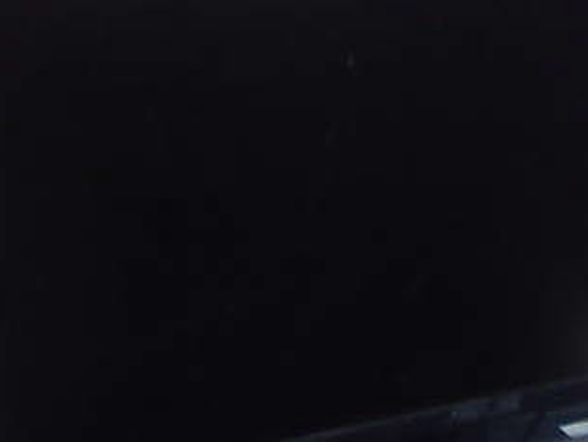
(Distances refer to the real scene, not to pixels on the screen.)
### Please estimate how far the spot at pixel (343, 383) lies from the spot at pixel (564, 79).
~11.7 centimetres

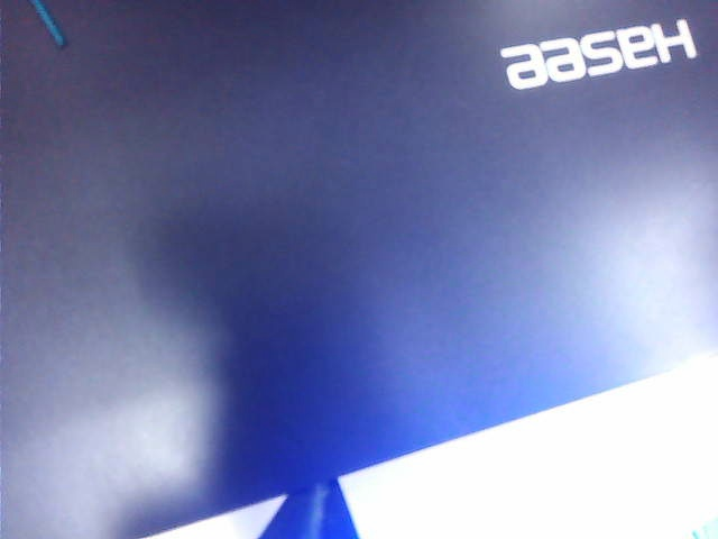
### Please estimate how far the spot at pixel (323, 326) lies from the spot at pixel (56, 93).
~6.3 centimetres

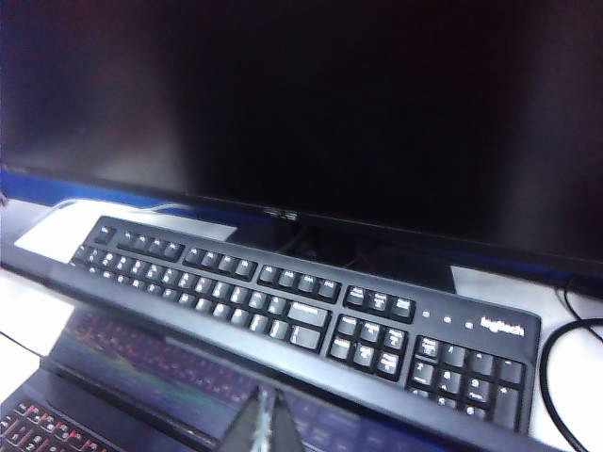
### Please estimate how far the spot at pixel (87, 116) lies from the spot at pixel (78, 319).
~19.7 centimetres

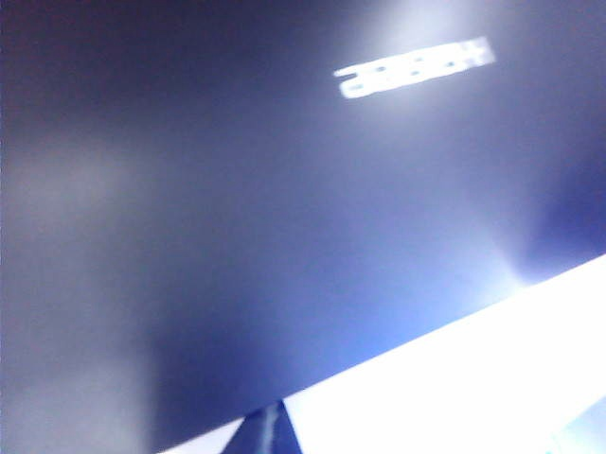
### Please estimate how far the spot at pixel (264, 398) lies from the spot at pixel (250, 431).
~1.7 centimetres

